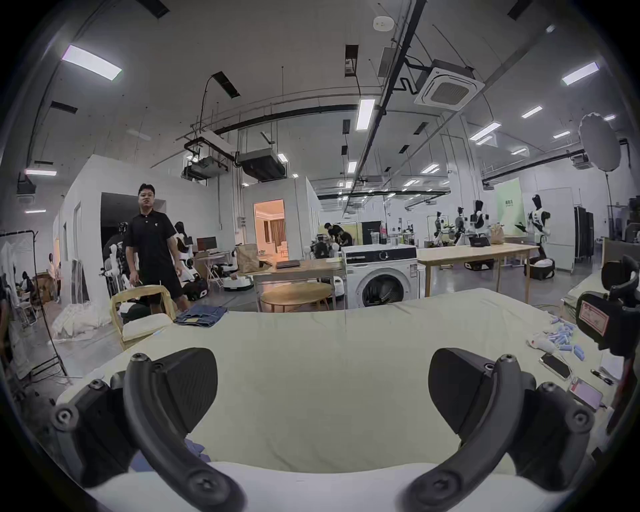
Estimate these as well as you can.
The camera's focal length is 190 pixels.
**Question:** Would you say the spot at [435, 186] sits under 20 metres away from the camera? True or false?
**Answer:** True

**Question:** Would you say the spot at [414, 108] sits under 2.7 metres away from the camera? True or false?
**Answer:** False

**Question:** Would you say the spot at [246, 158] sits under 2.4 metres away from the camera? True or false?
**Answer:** False

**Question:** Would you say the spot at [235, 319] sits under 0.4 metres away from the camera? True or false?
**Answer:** False

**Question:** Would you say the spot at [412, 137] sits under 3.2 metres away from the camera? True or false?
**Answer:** False

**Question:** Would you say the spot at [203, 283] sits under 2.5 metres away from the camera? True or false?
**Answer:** False

